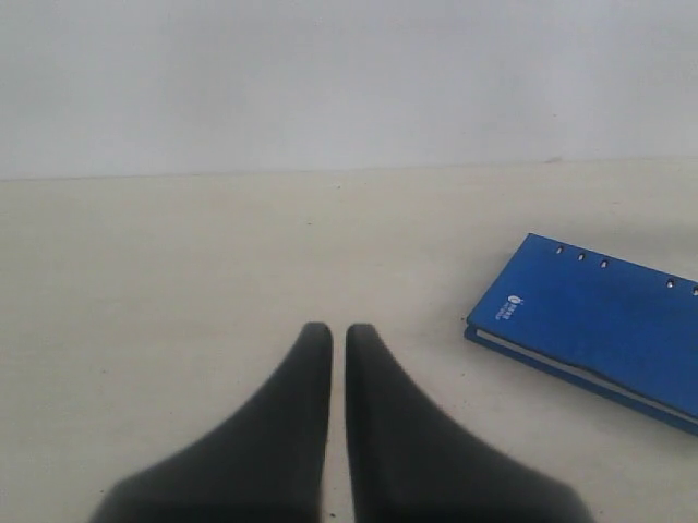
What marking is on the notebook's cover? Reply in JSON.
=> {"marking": "small white logo with text"}
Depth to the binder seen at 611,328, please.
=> 41.6 centimetres
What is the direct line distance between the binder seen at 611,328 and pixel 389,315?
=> 17.0 centimetres
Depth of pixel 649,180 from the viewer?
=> 69.2 centimetres
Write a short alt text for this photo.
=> A blue notebook lies on the right of a bare pale surface, with dark gripper fingers in the foreground.
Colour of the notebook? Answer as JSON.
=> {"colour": "blue"}
